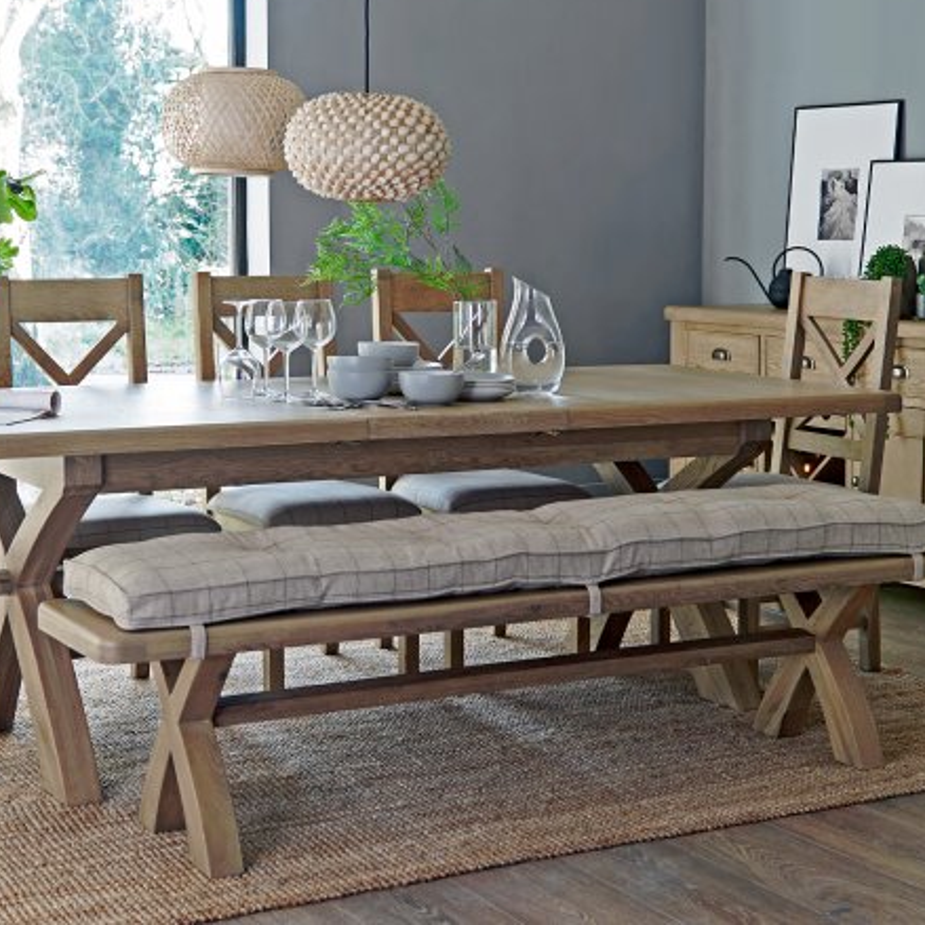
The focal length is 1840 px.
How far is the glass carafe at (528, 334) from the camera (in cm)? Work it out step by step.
Opposite edges: (539, 289), (520, 391)
True size ≈ 22.0 cm
Apparent size = √((539 - 520)² + (391 - 289)²) = 104 px
Depth = focal length · true size / apparent size = 1840 · 22.0 / 104 = 389.2 cm
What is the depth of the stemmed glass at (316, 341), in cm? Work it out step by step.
Opposite edges: (316, 298), (316, 401)
True size ≈ 21.6 cm
Apparent size = 401 - 298 = 103 px
Depth = focal length · true size / apparent size = 1840 · 21.6 / 103 = 385.9 cm
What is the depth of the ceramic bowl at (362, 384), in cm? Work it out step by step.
Opposite edges: (326, 386), (389, 386)
True size ≈ 12.9 cm
Apparent size = 389 - 326 = 63 px
Depth = focal length · true size / apparent size = 1840 · 12.9 / 63 = 376.8 cm
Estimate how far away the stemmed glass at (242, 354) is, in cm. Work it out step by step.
Opposite edges: (251, 300), (251, 396)
True size ≈ 20.7 cm
Apparent size = 396 - 300 = 96 px
Depth = focal length · true size / apparent size = 1840 · 20.7 / 96 = 396.8 cm
